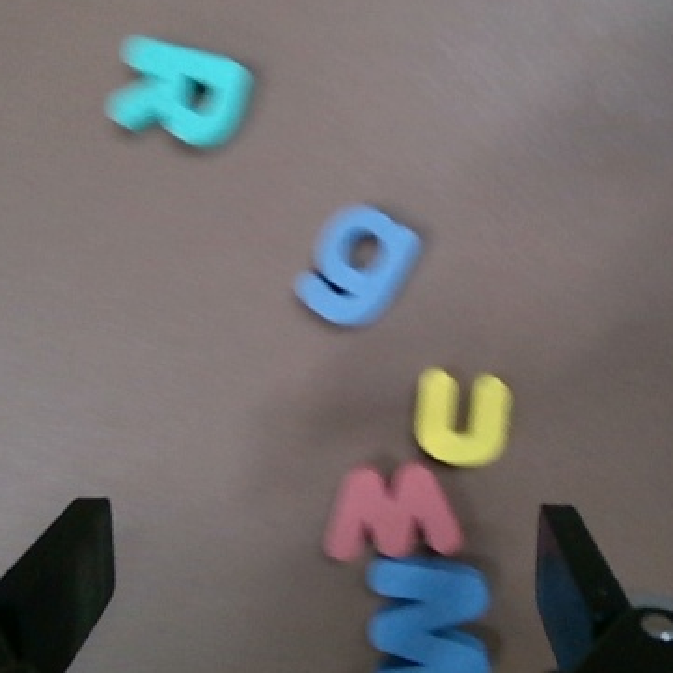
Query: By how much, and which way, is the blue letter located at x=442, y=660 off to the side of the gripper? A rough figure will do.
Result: Right: 3 cm.
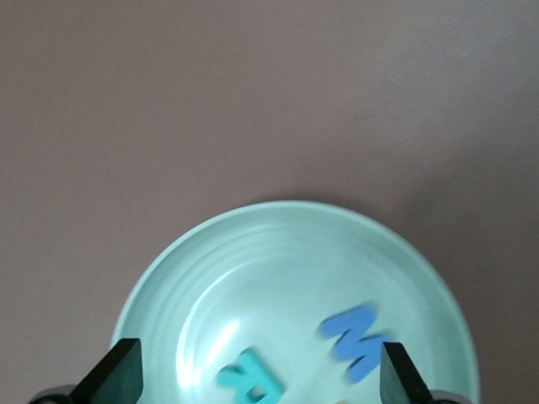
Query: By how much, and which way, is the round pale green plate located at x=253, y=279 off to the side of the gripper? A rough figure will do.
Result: Left: 1 cm.
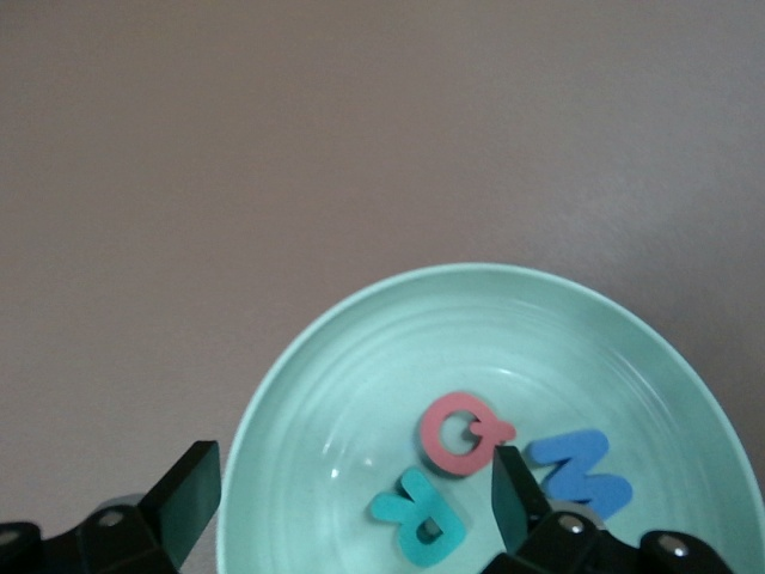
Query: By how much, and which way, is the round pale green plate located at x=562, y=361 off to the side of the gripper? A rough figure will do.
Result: Right: 9 cm.
